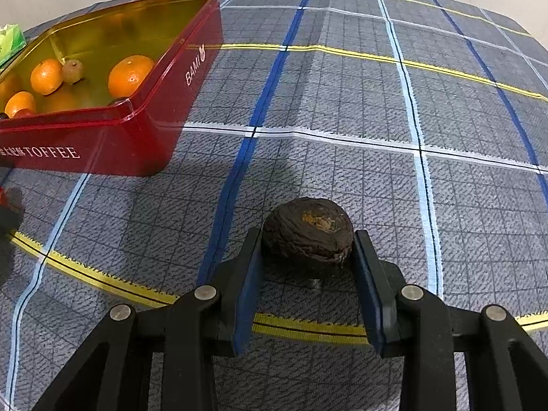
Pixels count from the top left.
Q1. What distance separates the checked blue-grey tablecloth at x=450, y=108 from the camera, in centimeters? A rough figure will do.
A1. 20 centimeters

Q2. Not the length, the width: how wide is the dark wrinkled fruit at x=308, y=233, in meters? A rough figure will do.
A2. 0.04 meters

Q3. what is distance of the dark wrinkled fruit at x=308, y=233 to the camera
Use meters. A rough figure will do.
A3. 0.11 meters

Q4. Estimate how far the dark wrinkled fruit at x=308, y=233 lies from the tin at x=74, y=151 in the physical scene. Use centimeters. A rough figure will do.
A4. 15 centimeters

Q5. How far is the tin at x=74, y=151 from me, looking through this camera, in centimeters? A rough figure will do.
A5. 13 centimeters

